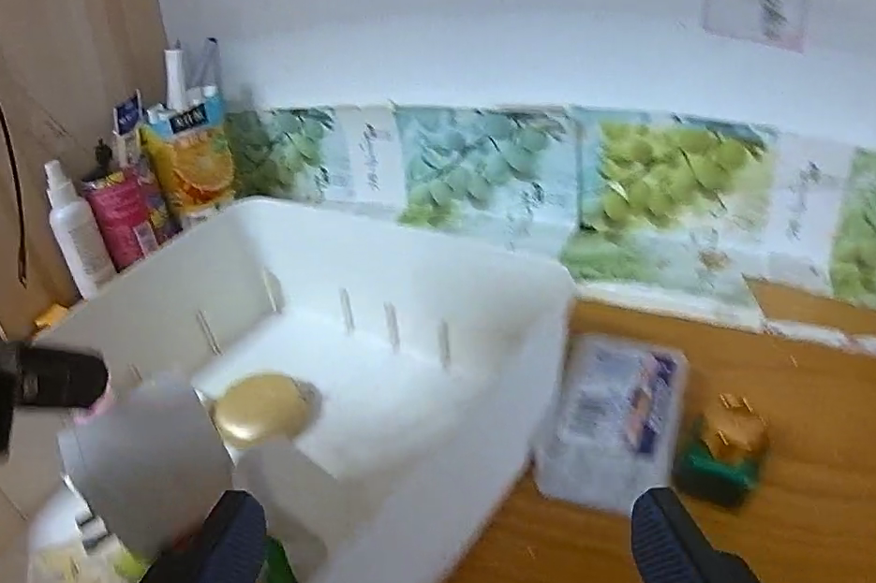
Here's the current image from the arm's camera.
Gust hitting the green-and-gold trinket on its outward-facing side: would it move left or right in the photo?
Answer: left
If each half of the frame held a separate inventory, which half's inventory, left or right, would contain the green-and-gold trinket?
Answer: right
